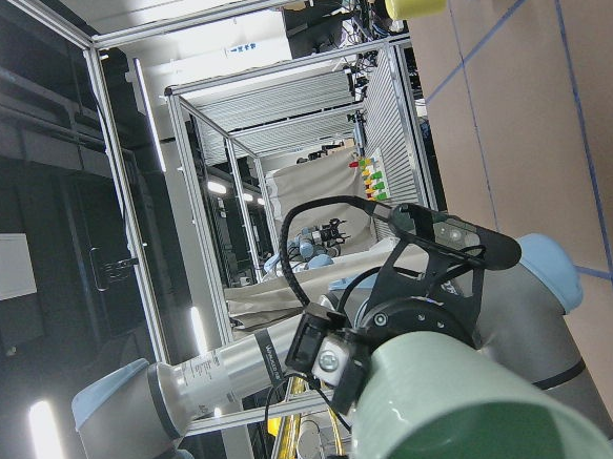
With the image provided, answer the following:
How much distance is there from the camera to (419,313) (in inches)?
12.89

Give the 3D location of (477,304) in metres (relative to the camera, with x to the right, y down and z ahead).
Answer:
(0.120, 0.052, 0.340)

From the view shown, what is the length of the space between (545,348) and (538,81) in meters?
0.457

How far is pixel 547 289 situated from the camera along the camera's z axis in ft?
1.335

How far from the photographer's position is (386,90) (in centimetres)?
221.4

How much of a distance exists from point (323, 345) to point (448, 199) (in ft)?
3.995

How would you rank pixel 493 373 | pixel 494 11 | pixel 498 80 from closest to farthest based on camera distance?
pixel 493 373, pixel 494 11, pixel 498 80

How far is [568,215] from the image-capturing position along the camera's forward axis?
70.5 centimetres

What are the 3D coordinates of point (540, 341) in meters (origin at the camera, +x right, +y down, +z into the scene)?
(0.192, 0.092, 0.397)

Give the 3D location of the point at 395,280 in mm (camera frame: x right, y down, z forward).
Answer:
(64, 37, 347)

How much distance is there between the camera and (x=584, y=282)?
0.696 m

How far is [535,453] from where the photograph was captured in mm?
168

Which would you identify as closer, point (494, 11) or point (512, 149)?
point (494, 11)

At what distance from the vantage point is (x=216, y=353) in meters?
0.601

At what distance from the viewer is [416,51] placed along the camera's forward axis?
1.363 metres

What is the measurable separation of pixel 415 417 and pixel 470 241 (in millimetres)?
228

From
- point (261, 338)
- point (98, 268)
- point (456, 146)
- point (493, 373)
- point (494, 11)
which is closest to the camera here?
point (493, 373)

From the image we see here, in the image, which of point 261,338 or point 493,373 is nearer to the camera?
point 493,373

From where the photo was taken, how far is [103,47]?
4.695 ft

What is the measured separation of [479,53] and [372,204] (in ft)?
2.213

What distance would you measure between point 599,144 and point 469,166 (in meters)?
0.544

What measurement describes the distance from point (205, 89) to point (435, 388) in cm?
213.7

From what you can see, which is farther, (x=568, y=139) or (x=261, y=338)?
(x=568, y=139)
